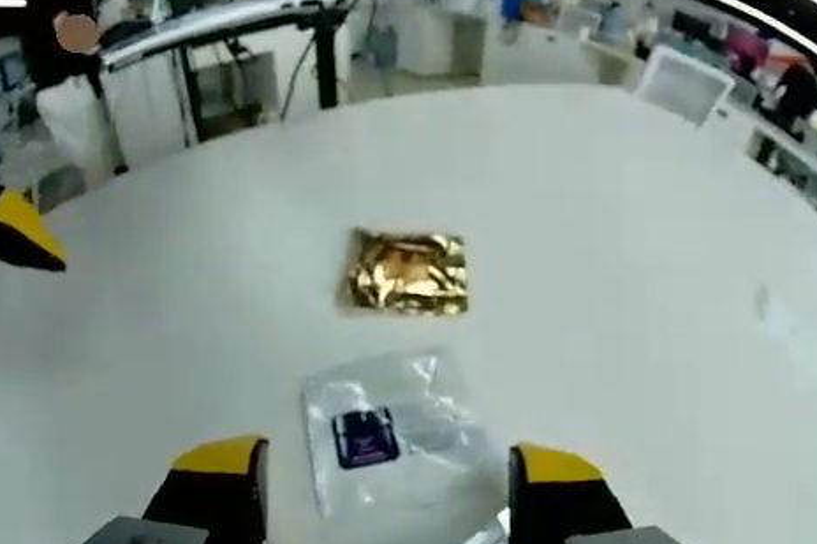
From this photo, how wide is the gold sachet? 63 mm.
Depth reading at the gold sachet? 195 mm.
